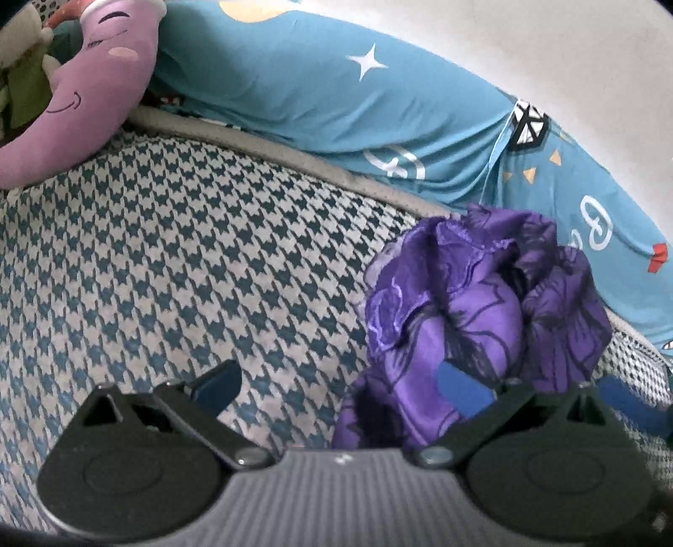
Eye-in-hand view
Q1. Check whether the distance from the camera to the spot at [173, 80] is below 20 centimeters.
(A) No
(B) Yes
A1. (A) No

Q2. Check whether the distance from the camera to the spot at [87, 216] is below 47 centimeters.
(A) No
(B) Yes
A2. (B) Yes

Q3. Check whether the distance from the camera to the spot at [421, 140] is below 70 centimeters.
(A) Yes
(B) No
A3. (A) Yes

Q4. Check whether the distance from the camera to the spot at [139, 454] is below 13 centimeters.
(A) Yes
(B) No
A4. (A) Yes

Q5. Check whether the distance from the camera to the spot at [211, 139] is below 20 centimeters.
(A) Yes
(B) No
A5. (B) No

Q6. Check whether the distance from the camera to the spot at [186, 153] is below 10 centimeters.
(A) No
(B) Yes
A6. (A) No

